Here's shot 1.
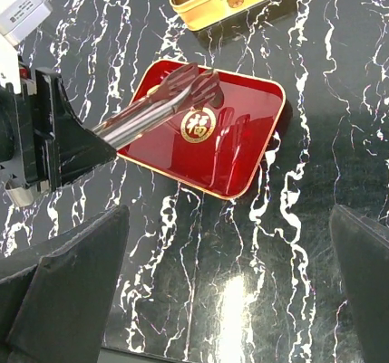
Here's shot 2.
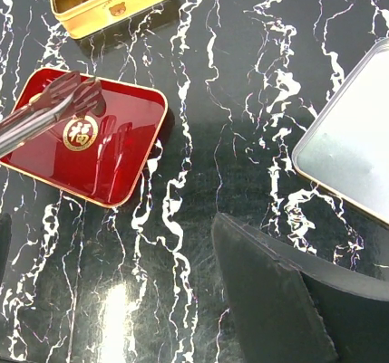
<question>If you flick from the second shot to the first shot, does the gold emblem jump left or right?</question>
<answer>right</answer>
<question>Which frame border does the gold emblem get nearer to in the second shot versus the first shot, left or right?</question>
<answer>left</answer>
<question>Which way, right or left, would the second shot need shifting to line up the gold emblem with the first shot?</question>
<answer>right</answer>
